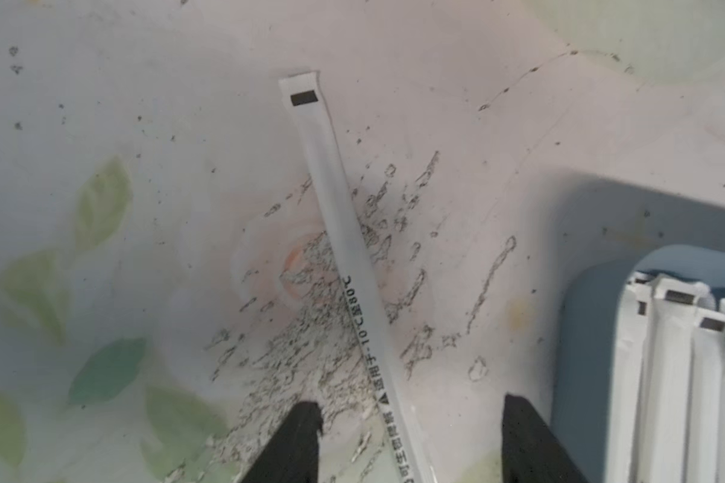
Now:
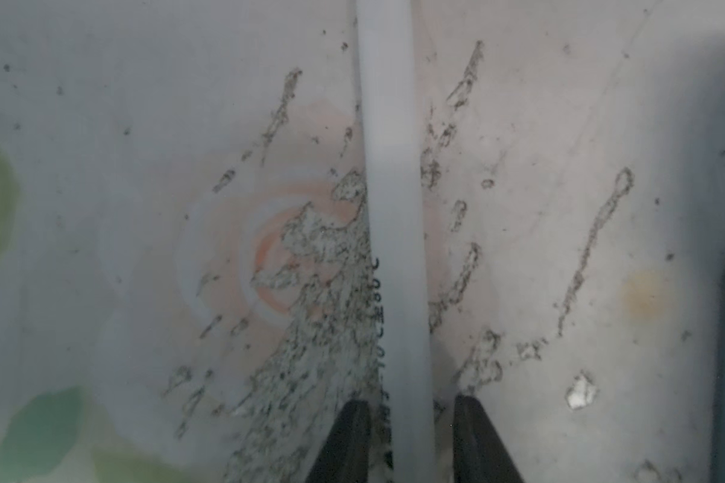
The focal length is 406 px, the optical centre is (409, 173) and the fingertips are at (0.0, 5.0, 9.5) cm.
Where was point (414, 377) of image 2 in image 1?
[383, 349]
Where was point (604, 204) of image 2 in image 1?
[499, 255]
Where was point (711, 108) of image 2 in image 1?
[560, 208]
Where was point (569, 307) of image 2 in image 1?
[474, 315]
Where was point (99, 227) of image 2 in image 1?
[183, 229]
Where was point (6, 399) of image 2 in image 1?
[89, 342]
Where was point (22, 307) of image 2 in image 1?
[116, 276]
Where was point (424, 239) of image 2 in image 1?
[393, 263]
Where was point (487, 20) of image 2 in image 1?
[442, 140]
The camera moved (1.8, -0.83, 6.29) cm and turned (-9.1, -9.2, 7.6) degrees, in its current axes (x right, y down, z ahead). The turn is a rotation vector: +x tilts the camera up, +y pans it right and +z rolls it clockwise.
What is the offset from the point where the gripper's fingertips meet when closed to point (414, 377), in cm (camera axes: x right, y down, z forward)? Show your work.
In image 1: (383, 349)
Lens distortion: small
Without the rotation = (383, 349) rotated by (9.1, 9.2, -7.6) degrees = (466, 275)
Parallax in y = 275 − 377 = -102 px
Pixels from centre = 275 − 173 = 102 px
Depth = (focal length × move down − pixels from centre × move ahead) ÷ parallax = (406 × (-0.83) − 102 × 6.29) ÷ (-102) = (-336.98 − 641.58) ÷ (-102) = -978.56 ÷ (-102) = 9.6 cm
Right of the camera ≈ 0.1 cm
Down from the camera ≈ 4.5 cm
From the fingertips = (right, down, depth) − fingertips = (0.1, 4.5, 9.6) − (0.0, 5.0, 9.5) = (0.1, -0.5, 0.1) cm
Between the fingers? yes
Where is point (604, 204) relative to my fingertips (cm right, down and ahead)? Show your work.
In image 1: (499, 255)
Lens distortion: small, but non-square pixels can throw off triangulation
Estimated depth ≈ 9.7 cm
Right of the camera = (x − centre x) × depth ÷ focal length = (604 − 409) × 9.7 ÷ 406 = 4.7 cm
Down from the camera = (y − centre y) × depth ÷ focal length = (204 − 173) × 9.7 ÷ 406 = 0.7 cm
From the fingertips = (right, down, depth) − fingertips = (4.7, 0.7, 9.7) − (0.0, 5.0, 9.5) = (4.7, -4.3, 0.2) cm
Between the fingers? no
